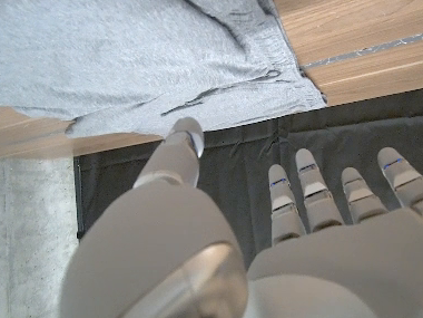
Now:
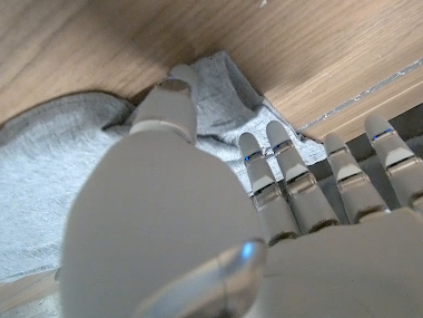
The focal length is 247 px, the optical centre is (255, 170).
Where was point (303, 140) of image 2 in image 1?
[303, 77]
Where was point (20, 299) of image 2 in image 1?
[25, 150]
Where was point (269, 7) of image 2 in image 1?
out of view
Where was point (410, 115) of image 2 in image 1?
[408, 96]
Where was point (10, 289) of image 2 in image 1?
[22, 132]
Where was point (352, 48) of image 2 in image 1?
out of view
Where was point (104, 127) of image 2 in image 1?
out of view
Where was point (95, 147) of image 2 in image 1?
out of view
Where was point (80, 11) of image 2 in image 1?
out of view
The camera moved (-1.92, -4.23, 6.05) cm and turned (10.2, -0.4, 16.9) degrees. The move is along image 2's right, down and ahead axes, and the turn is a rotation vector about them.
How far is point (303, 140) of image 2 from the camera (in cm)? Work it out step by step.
Match in image 1: (303, 77)
Lens distortion: small, but non-square pixels can throw off triangulation
Depth ≈ 33.7 cm
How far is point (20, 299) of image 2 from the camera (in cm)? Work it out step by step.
Match in image 1: (25, 150)
Lens distortion: small, but non-square pixels can throw off triangulation
Depth ≈ 64.9 cm
